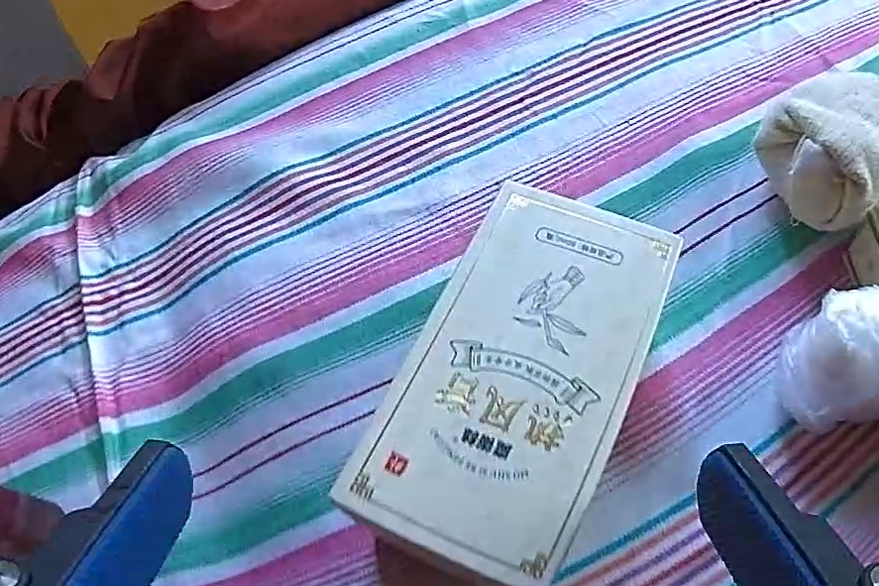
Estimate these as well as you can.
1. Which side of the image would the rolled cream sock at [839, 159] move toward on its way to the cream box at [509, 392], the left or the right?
Left
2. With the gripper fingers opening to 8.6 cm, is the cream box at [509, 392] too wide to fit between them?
No
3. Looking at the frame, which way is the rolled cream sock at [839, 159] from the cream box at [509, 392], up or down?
Up
